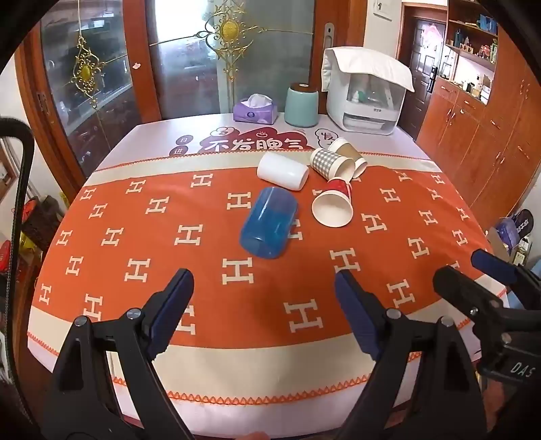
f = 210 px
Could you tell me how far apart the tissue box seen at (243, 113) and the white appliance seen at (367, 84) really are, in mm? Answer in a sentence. My estimate is 439 mm.
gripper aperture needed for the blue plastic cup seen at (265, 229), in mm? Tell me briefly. Close to 68 mm.
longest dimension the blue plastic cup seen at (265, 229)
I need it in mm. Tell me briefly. Around 122 mm, longest side.
